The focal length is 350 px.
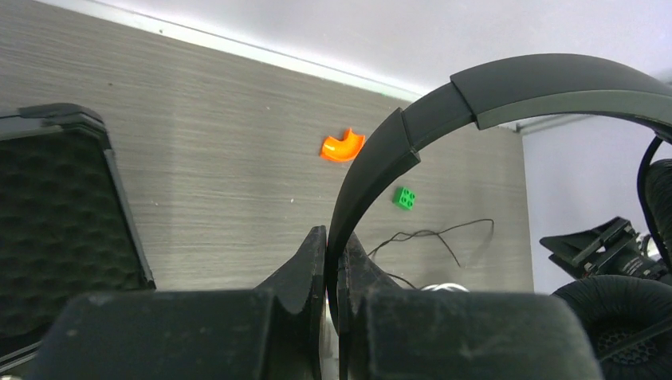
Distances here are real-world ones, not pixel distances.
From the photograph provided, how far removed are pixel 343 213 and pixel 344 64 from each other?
54.5cm

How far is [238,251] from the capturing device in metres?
0.478

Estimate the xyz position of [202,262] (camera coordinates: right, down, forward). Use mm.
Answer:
(-175, 95, 451)

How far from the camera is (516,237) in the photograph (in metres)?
0.816

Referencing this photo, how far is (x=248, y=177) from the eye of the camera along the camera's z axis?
499mm

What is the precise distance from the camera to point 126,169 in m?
0.420

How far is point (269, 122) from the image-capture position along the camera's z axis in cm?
52.6

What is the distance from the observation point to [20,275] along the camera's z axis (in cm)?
29.6

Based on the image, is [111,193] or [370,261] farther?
[111,193]

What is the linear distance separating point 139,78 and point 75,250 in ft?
0.781

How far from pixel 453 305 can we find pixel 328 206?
1.732ft

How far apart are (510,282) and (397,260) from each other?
340mm

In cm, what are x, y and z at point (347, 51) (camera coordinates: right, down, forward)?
(2.0, -22.7, 56.3)

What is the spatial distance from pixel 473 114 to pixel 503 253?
2.602 ft

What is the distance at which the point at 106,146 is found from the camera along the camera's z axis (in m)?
0.266

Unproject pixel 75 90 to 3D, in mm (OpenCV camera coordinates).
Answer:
(-308, -118, 404)

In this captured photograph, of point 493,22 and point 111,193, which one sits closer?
point 111,193

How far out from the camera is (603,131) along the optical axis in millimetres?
757

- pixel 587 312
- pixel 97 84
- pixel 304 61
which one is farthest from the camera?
pixel 304 61

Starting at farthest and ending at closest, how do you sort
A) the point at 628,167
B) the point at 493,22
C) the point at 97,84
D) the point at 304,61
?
the point at 628,167 > the point at 304,61 > the point at 493,22 > the point at 97,84

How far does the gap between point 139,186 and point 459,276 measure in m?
0.592

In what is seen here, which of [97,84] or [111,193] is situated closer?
[111,193]

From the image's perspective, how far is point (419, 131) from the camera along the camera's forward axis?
9.2 centimetres
